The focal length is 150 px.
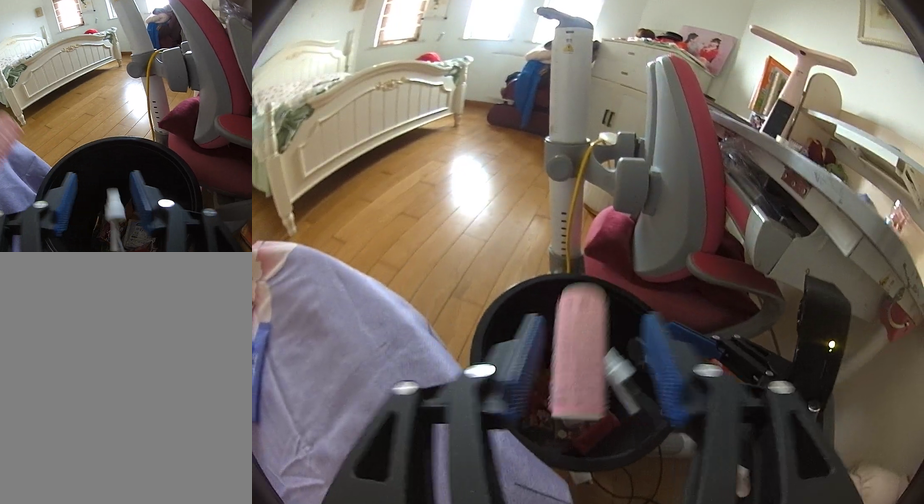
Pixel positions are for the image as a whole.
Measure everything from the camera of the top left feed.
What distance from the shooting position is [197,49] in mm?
182

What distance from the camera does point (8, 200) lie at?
0.405ft

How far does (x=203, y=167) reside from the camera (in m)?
0.274

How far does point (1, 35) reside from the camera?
199.8cm

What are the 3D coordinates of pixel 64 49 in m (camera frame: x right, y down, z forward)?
(-0.689, -0.923, 1.521)

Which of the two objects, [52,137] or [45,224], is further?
[52,137]

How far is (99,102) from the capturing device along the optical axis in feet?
4.629

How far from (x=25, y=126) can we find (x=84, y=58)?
3.748ft

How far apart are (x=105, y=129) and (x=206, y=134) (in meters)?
0.861

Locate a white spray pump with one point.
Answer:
[115, 210]

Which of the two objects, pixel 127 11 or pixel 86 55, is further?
pixel 86 55

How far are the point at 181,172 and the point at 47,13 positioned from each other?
4.242 metres

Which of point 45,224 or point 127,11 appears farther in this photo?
point 127,11

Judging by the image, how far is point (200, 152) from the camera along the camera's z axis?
0.288 m

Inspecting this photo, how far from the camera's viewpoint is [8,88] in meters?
1.084

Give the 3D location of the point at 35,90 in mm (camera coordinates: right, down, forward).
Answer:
(-944, -394, 1370)

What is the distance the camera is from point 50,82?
1.504 metres

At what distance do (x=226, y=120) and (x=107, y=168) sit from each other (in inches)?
9.82
